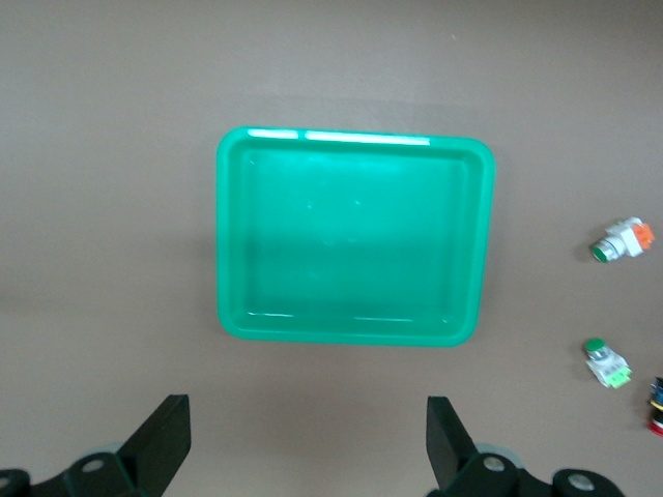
Relative to where the gripper currently aims, the green tray at (352, 239) lies 3.3 centimeters to the right and 4.8 centimeters up.
Only counting the approach direction, the green tray at (352, 239) is forward of the fingertip plane by 36.4 centimeters.
